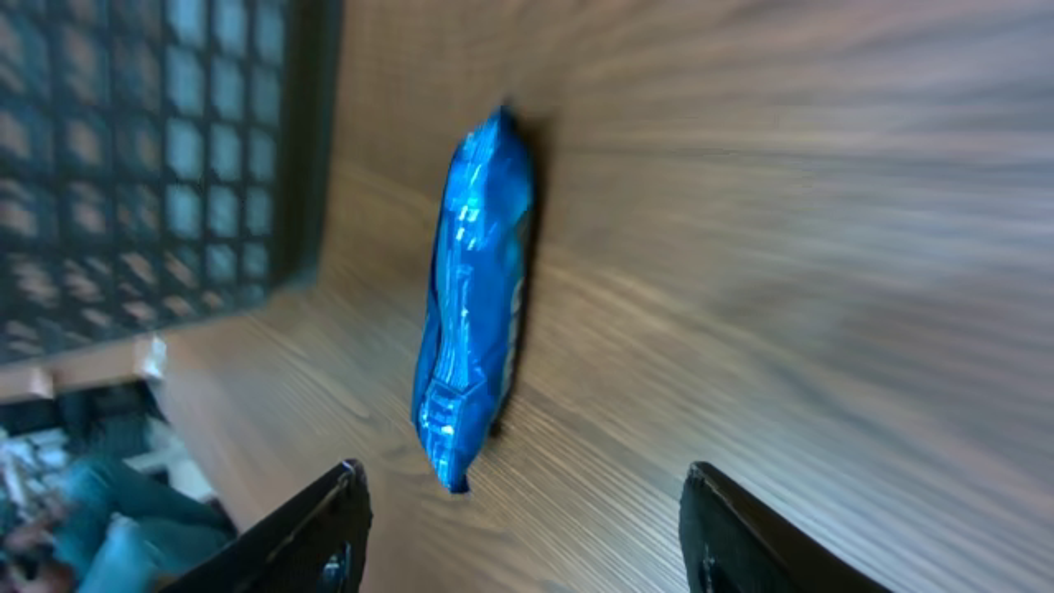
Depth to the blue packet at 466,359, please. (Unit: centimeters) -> About 25.8 cm from the camera.
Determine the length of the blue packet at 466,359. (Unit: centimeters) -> Approximately 18.6 cm.
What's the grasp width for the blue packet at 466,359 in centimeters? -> I'd put it at 4.7 cm.
